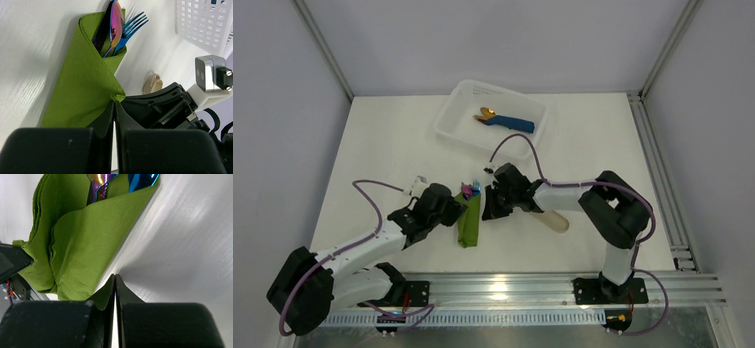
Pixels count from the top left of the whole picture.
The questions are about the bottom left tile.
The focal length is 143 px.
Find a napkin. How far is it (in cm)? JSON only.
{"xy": [84, 246], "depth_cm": 14.3}
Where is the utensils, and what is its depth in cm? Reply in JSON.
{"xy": [98, 182], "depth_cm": 12.0}
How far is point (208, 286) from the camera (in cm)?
10.4
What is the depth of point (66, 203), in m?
0.133
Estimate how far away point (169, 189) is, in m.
0.098
